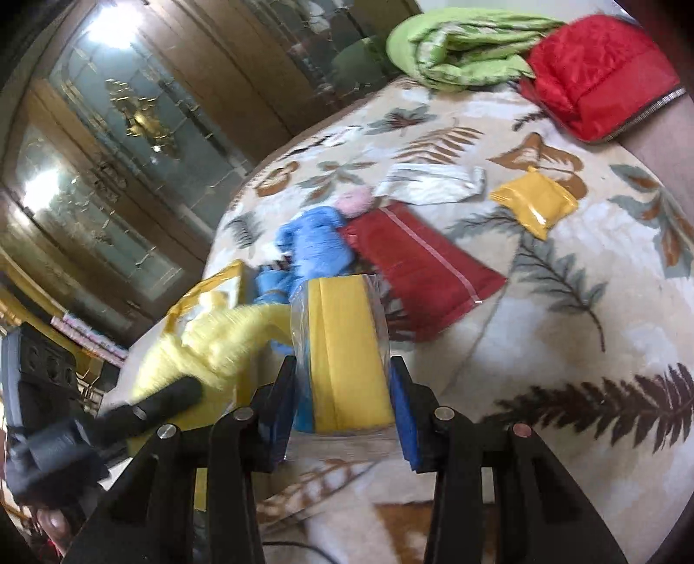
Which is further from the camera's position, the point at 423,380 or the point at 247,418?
the point at 423,380

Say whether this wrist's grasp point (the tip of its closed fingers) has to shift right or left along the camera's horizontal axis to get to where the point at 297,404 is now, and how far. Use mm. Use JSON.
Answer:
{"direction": "left", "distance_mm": 21}

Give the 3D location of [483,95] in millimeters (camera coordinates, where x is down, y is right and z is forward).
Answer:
(-334, 235, 313)

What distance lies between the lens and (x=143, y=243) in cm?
121.7

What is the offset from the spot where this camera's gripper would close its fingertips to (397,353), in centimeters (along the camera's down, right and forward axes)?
(1.1, 4.1, 7.7)

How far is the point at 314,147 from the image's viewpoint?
53.5 cm

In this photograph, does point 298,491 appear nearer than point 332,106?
Yes

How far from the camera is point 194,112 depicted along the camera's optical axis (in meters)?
0.799

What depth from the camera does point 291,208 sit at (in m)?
0.409

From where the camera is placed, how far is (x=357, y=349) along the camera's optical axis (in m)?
0.115

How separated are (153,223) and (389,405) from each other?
1.539 meters

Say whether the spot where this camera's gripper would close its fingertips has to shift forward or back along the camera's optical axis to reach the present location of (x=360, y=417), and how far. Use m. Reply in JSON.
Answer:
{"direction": "back", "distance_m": 0.031}

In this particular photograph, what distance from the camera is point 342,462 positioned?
0.154m

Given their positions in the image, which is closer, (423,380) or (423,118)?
(423,380)

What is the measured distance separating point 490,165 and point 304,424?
328mm

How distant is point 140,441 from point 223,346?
0.072 meters

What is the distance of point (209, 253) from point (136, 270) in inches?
23.48

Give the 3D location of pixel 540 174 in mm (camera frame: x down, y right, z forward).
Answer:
(-113, 186, 185)

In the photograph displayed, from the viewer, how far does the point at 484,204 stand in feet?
0.774

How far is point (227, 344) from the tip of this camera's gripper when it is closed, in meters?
0.063

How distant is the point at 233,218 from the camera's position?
0.551m

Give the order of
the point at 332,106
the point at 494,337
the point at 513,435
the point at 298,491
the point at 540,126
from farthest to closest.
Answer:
the point at 332,106
the point at 540,126
the point at 494,337
the point at 298,491
the point at 513,435

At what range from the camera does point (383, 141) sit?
407 mm

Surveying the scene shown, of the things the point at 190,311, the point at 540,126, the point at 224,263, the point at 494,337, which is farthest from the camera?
the point at 224,263

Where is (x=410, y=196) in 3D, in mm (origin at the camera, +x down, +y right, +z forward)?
(-110, 75, 282)

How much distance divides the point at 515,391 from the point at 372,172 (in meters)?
0.330

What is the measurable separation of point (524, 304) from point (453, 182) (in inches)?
5.76
